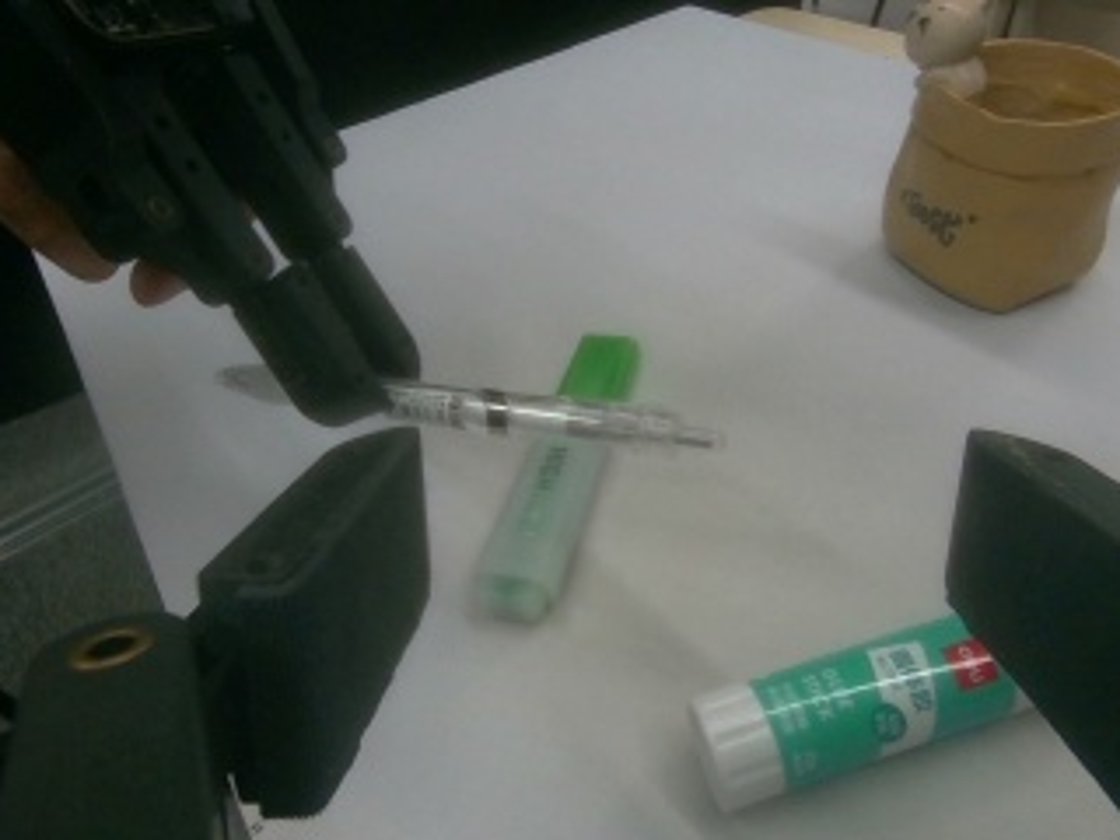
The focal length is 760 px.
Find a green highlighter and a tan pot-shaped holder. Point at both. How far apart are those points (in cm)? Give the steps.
Green highlighter: at (554, 477), depth ≈ 24.1 cm
Tan pot-shaped holder: at (1013, 166), depth ≈ 25.8 cm
Offset across the image ≈ 18.7 cm
Depth offset = 25.8 − 24.1 = 1.7 cm
Total distance = √(offset across the image² + depth offset²) = √(18.7² + 1.7²) = 18.8 cm
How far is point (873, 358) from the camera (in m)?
0.29
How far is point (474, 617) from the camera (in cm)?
22.3
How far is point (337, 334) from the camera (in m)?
0.19
